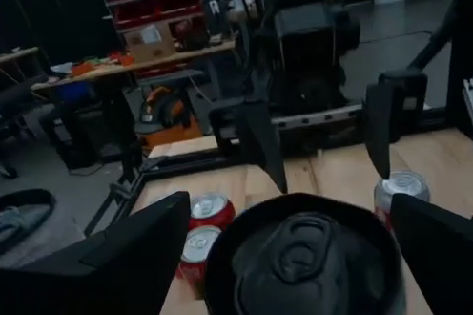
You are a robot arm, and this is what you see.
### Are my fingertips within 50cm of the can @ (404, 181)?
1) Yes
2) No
1)

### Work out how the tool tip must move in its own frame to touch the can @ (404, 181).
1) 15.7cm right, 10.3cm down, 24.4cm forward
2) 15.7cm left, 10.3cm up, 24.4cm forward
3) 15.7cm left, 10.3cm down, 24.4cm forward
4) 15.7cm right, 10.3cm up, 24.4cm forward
1)

